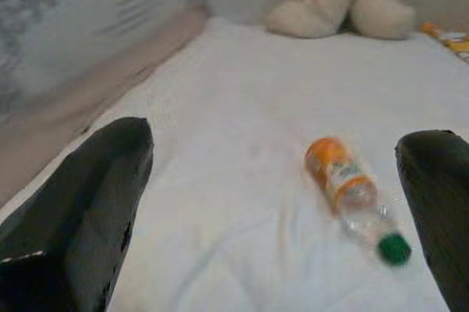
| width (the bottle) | 51 millimetres |
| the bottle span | 173 millimetres |
